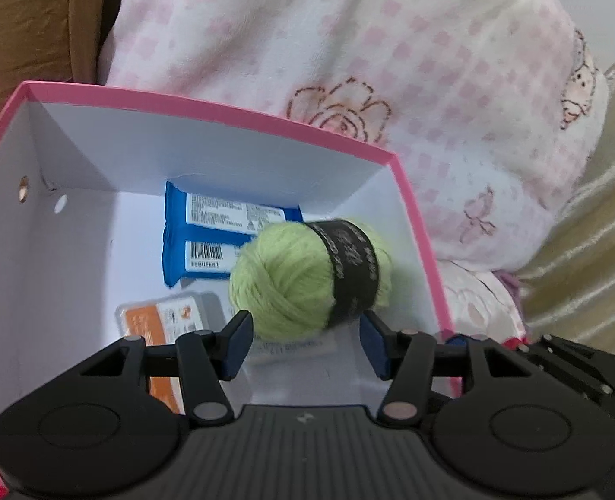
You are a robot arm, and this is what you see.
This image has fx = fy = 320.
Input: Estimate the distance between the camera and the orange-labelled pack near (x=166, y=321). Reply in plain English.
Output: The orange-labelled pack near (x=166, y=321) lies at roughly 181mm from the camera.
Input: Need to know if the blue packet near (x=213, y=239) is further from the camera than point (x=213, y=36). True or false?
Output: True
Input: Check which of point (x=105, y=11) and point (x=470, y=376) is farther from the camera. Reply in plain English.
Output: Checking point (x=105, y=11) against point (x=470, y=376), the farther from the camera turns out to be point (x=105, y=11).
Input: the depth at point (x=508, y=343)? Reply in plain English.
Output: Point (x=508, y=343) is at a depth of 385mm.
Input: Estimate the camera's range to point (x=327, y=192). Reply in plain English.
Output: The z-distance from the camera to point (x=327, y=192) is 285mm.
Input: Is point (x=267, y=132) nearer the camera than point (x=349, y=116) is? True or false?
Output: True
Input: Distance of the blue packet near (x=213, y=239) relative to the orange-labelled pack near (x=166, y=321)? Reply in plain English.
Output: The straight-line distance between the orange-labelled pack near (x=166, y=321) and the blue packet near (x=213, y=239) is 73mm.
